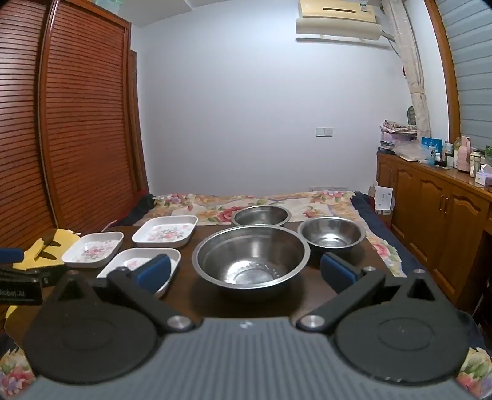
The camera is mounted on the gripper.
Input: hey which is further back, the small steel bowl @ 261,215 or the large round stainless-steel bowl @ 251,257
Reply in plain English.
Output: Between the small steel bowl @ 261,215 and the large round stainless-steel bowl @ 251,257, the more distant from the lens is the small steel bowl.
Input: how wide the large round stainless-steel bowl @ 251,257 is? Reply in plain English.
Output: The large round stainless-steel bowl @ 251,257 measures 6.3 inches across.
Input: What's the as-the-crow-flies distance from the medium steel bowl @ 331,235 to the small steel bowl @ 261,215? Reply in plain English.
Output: The small steel bowl @ 261,215 lies at a distance from the medium steel bowl @ 331,235 of about 6.9 inches.
